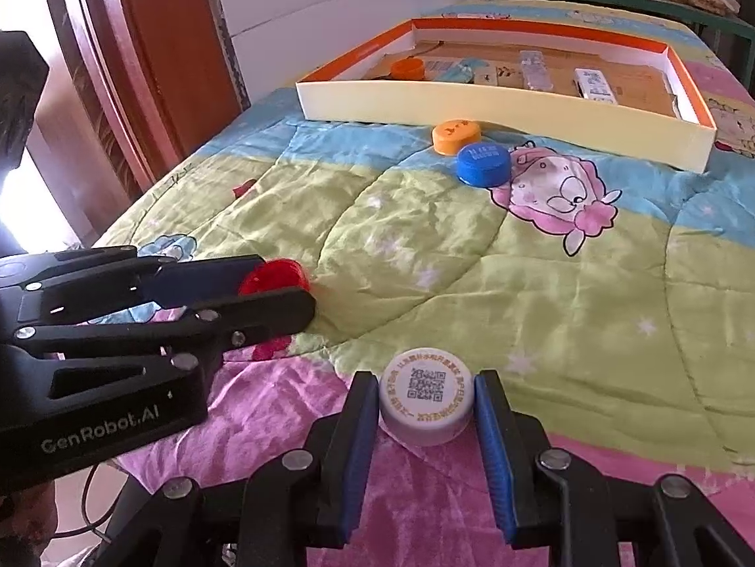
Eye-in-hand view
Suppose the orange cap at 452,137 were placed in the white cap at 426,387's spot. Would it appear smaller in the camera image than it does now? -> no
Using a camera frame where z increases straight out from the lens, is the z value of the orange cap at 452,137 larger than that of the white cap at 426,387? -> yes
